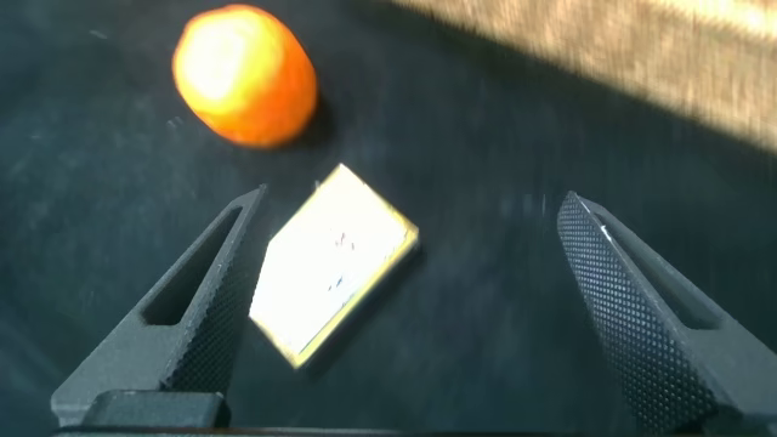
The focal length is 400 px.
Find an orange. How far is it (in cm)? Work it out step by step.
Pixel: (244, 73)
Opposite edges: (201, 119), (289, 31)
Span in the image = sqrt((289 - 201)^2 + (119 - 31)^2) = 124 px
Physical span ≈ 6.6 cm
Depth = focal length * physical span / span in the image = 400 * 6.6 / 124 = 21.3 cm
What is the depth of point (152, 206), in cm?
26.4
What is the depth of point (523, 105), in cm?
23.8
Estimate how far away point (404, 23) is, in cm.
26.2
